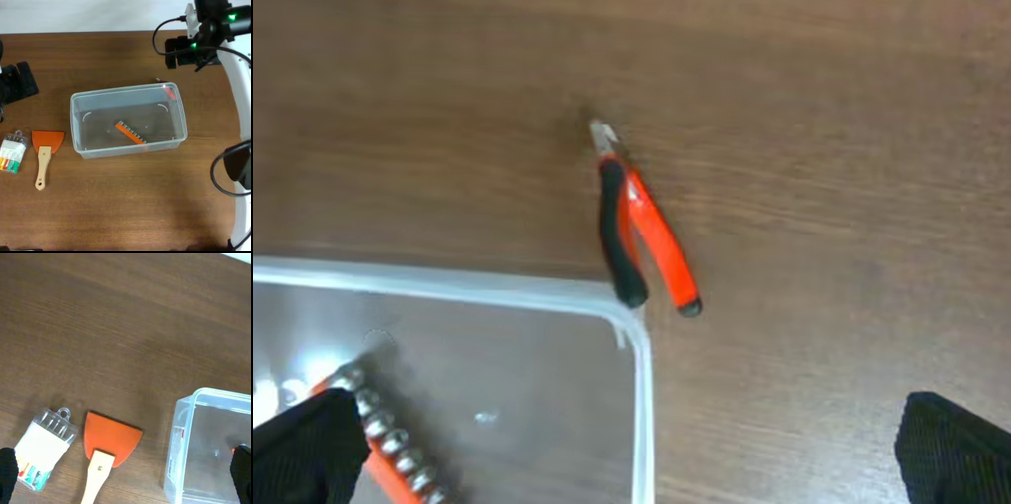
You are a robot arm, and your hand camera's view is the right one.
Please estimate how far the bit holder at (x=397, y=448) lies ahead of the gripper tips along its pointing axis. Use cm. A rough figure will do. 15 centimetres ahead.
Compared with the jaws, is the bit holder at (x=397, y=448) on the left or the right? The answer is left.
